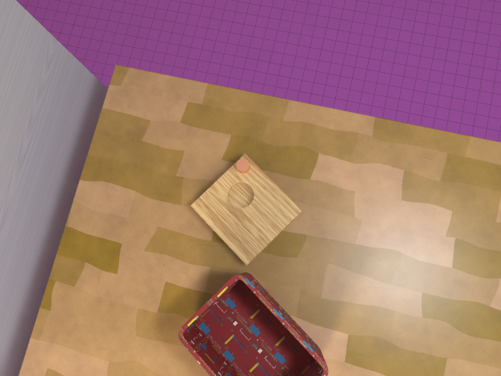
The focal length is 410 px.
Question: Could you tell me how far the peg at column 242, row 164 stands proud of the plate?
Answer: 21 millimetres

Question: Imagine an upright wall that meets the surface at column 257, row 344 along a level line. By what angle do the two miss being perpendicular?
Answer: 0 degrees

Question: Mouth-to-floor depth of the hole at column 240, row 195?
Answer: 12 millimetres

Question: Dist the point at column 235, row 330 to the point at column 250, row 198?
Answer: 270 millimetres

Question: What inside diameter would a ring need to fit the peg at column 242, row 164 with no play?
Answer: 27 millimetres

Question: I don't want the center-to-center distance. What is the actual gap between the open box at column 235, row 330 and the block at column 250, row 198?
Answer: 15 millimetres

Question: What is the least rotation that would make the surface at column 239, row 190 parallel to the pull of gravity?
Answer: 90 degrees

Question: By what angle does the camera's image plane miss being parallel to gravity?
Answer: 79 degrees

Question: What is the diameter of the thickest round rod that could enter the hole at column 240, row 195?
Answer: 55 millimetres

